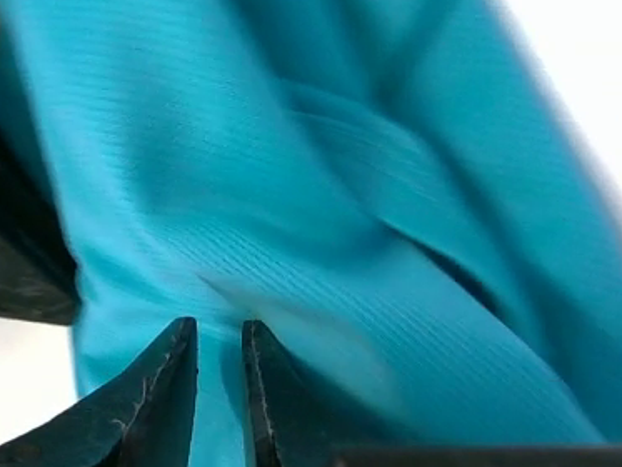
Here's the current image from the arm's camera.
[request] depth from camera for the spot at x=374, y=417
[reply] Somewhere near 14.5 centimeters.
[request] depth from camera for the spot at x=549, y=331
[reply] Somewhere near 13.5 centimeters.
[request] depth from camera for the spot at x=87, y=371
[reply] Somewhere near 20.1 centimeters.
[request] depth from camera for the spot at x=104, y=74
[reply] Somewhere near 13.9 centimeters.
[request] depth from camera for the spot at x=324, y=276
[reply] Somewhere near 13.8 centimeters.
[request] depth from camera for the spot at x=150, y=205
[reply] Somewhere near 14.4 centimeters.
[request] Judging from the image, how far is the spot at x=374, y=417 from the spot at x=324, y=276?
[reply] Estimated: 3.4 centimeters.
